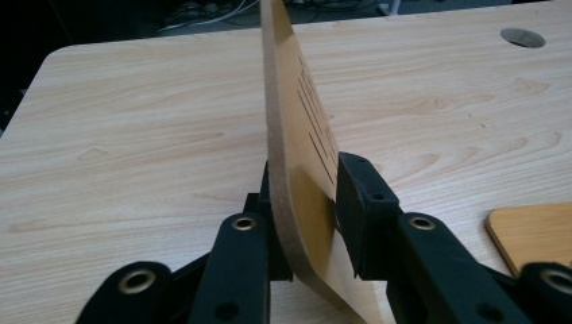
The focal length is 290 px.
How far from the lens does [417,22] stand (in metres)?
0.374

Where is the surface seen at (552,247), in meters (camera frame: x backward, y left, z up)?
(-0.178, -0.163, -0.052)

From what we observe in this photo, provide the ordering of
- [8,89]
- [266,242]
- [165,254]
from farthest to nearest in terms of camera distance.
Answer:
[8,89], [165,254], [266,242]

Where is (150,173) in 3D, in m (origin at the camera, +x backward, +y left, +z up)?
(-0.217, 0.101, -0.008)

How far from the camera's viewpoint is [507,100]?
0.908 feet

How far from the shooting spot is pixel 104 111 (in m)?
0.259

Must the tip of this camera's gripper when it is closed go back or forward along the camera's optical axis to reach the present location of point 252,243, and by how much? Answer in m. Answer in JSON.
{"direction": "back", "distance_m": 0.048}

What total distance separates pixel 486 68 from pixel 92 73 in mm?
411

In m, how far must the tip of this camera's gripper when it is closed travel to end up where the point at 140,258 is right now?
0.127

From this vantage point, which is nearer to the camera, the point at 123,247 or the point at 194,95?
the point at 123,247

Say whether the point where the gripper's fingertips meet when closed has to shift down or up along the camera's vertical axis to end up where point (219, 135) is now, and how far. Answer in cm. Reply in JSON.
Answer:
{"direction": "up", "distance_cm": 2.9}

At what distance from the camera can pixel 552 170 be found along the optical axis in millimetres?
224

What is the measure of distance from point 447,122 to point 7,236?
336 mm

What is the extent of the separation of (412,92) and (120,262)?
10.92 inches

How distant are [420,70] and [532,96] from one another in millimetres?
106

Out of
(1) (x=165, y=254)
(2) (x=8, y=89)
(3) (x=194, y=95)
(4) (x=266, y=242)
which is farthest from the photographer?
(2) (x=8, y=89)

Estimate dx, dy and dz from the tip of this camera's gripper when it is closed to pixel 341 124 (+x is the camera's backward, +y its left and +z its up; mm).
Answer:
(-139, -38, 40)

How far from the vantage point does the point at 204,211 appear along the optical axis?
0.649 ft

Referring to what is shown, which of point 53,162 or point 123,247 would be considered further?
point 53,162

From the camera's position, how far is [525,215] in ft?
0.628

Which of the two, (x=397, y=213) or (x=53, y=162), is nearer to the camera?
(x=397, y=213)

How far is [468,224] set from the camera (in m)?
0.194

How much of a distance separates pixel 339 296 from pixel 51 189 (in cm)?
22.1

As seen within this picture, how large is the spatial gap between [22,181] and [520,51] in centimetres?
49.5

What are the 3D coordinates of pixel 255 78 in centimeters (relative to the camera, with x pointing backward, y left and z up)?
(-29.2, 3.1, 8.3)

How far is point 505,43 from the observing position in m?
0.343

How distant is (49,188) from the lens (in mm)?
207
